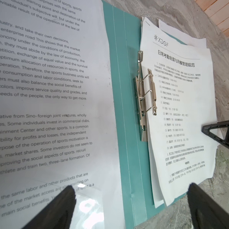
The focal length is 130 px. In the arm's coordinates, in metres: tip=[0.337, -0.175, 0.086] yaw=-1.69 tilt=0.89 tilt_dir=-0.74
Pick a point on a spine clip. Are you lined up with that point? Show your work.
Spine clip: at (144, 95)
Going straight down, the gripper lands at: (94, 174)
Offset right in the picture ~ 0.071 m
Offset up in the picture ~ 0.104 m
Picture right, in the arm's axes = (cos(yaw), sin(yaw)) = (cos(-1.69), sin(-1.69)) = (-0.119, -0.993)
Picture up, in the arm's axes = (-sin(yaw), cos(yaw)) = (0.993, -0.119)
Move = offset right * picture right + offset up * picture up = 0.071 * (-0.119, -0.993) + 0.104 * (0.993, -0.119) = (0.095, -0.083) m
Target = tip + move = (0.337, -0.175) + (0.095, -0.083) = (0.432, -0.258) m
Distance to move = sqrt(0.095**2 + (-0.083)**2) = 0.126 m
Lined up (within 0.02 m)? 0.126 >= 0.02, so no
